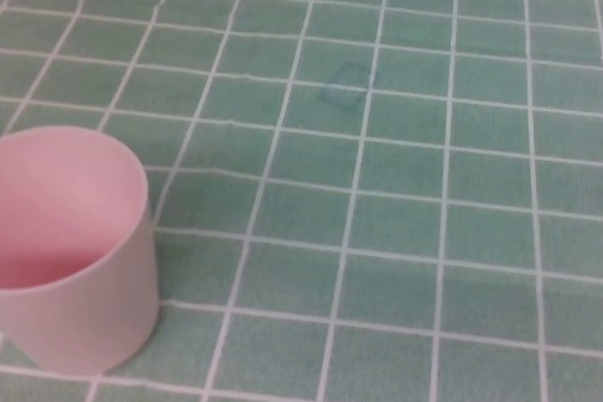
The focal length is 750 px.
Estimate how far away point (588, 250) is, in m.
0.401
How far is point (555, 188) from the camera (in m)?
0.429
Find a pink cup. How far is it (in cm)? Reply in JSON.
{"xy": [73, 281], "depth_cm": 27.0}
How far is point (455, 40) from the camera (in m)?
0.514
